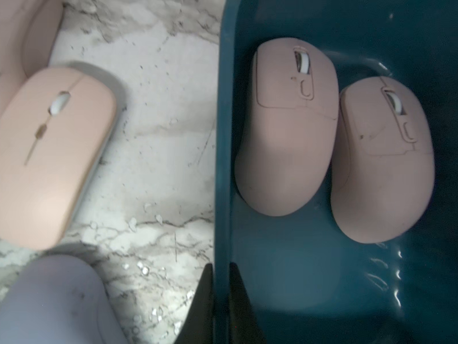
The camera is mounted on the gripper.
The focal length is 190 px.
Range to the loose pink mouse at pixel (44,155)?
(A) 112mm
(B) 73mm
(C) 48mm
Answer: A
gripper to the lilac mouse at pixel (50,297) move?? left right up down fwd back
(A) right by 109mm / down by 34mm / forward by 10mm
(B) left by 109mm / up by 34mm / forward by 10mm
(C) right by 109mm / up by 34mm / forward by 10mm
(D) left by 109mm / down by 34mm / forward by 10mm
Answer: D
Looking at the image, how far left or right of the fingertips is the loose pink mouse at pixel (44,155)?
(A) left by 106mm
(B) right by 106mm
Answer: A
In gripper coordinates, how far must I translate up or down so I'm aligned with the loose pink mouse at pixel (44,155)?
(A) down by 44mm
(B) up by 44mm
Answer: B
